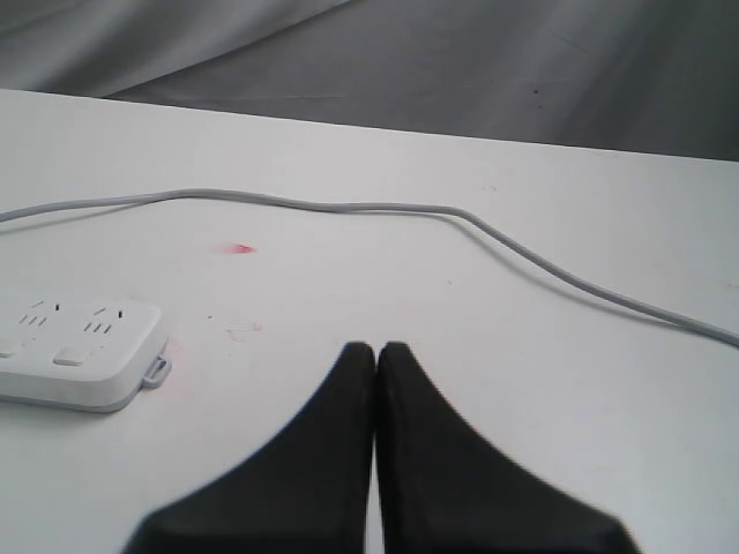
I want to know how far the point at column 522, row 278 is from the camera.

Its depth is about 0.456 m.

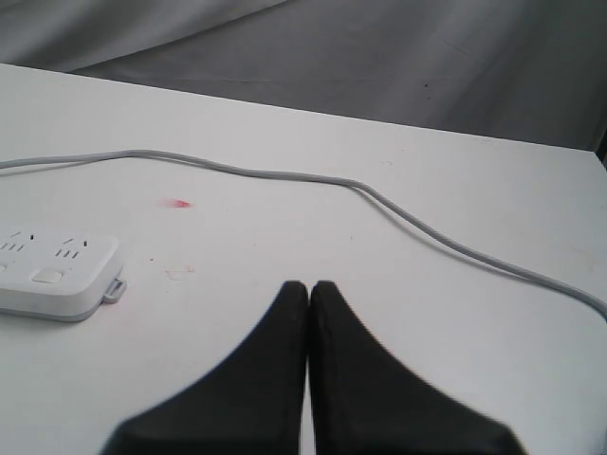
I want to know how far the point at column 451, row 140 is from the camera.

Its depth is about 0.663 m.

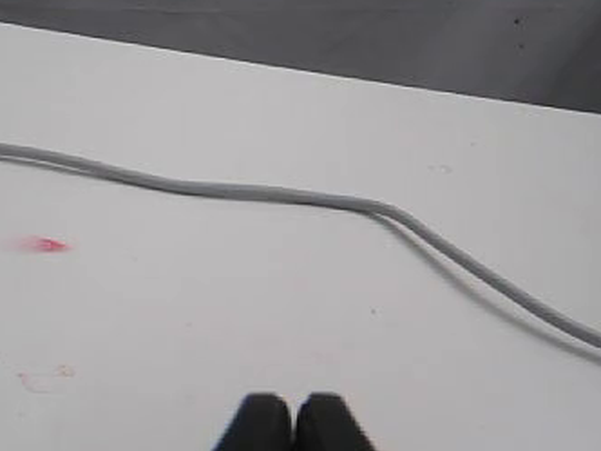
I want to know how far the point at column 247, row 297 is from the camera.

Its depth is about 0.449 m.

